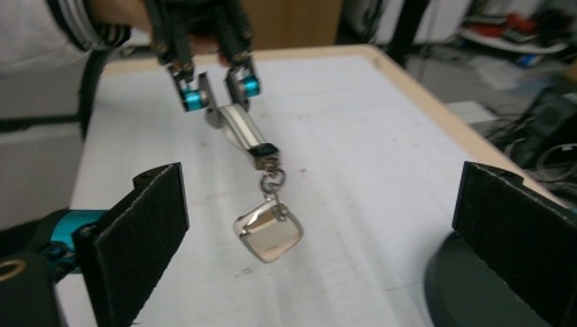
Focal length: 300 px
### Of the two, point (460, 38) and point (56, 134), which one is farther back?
Point (460, 38), by depth.

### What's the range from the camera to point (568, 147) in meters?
The depth is 1.35 meters.

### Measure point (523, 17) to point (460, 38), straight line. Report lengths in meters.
Straight line: 0.45 meters.

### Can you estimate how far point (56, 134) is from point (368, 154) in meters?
1.52 meters or so.

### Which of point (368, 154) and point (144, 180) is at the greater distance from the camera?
That would be point (368, 154).

